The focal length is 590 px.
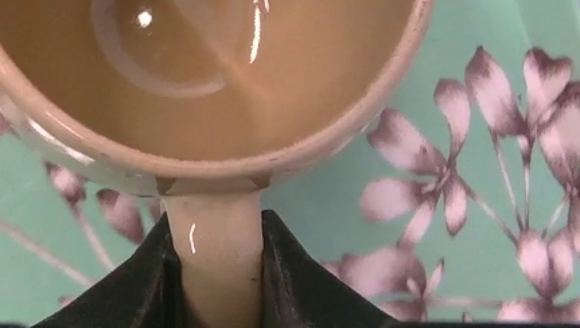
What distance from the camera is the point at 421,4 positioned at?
113 mm

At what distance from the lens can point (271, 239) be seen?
0.12m

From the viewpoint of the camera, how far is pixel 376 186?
0.682 feet

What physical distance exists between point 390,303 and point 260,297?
0.11 m

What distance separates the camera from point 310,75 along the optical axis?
0.14 m

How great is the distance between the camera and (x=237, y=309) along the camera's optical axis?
11.2 cm

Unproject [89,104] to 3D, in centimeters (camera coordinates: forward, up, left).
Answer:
(14.3, 1.5, 5.1)

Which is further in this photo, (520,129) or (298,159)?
(520,129)

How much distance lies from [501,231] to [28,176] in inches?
6.58

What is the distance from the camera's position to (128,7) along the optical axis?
0.16m

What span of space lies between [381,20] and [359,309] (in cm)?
6.4

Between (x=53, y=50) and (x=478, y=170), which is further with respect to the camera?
(x=478, y=170)

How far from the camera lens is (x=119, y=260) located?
0.18 metres

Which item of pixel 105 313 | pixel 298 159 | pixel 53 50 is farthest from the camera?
pixel 53 50

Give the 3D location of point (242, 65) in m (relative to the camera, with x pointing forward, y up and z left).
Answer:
(0.160, 0.027, 0.013)

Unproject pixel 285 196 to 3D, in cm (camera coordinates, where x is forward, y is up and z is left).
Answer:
(19.7, -1.1, 0.2)

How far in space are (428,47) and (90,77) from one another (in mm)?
122

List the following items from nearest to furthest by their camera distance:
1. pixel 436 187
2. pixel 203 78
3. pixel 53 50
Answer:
pixel 53 50 < pixel 203 78 < pixel 436 187

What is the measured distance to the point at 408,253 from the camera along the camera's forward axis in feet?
0.70

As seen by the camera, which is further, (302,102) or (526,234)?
(526,234)

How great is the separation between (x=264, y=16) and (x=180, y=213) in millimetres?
72

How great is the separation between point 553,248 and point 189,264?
0.565 ft

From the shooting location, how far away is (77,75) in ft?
0.47
